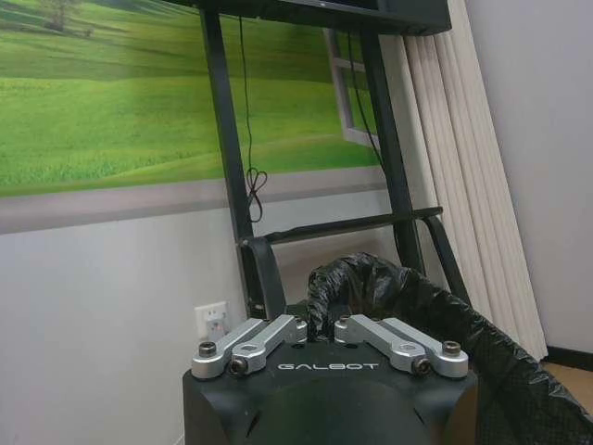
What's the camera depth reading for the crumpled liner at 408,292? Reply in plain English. Somewhere near 29.0 centimetres.
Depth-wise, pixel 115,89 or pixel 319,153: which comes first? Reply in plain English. Pixel 115,89 is in front.
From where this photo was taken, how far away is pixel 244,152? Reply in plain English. Roughly 106.7 centimetres.
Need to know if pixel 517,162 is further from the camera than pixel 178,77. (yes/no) yes
